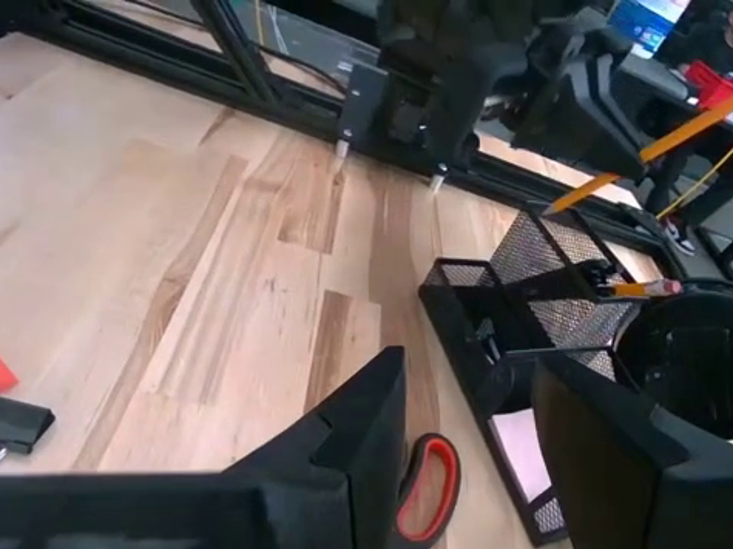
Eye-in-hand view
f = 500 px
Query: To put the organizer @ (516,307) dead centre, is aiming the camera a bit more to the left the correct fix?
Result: No
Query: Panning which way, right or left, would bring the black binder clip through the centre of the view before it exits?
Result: Left
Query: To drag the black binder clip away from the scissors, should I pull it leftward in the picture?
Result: Yes
